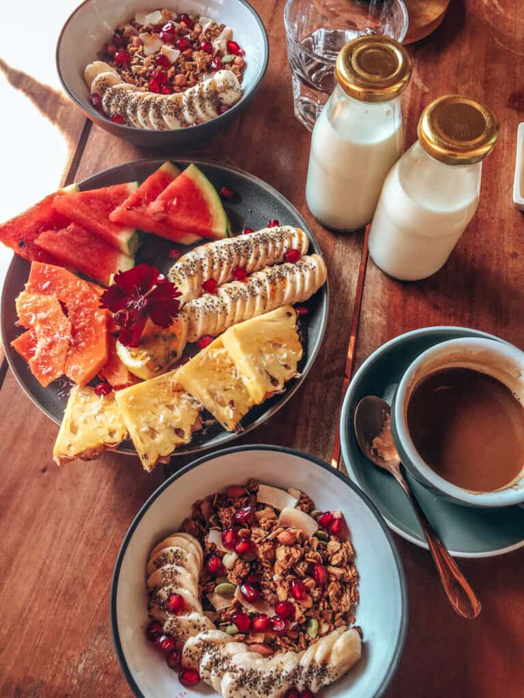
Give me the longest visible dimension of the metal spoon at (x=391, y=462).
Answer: About 14.1cm.
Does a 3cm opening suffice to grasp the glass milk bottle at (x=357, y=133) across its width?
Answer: No.
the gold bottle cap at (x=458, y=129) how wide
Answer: About 4.3cm.
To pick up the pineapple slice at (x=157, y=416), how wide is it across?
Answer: About 4.6cm.
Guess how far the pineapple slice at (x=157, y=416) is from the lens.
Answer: About 54.5cm.
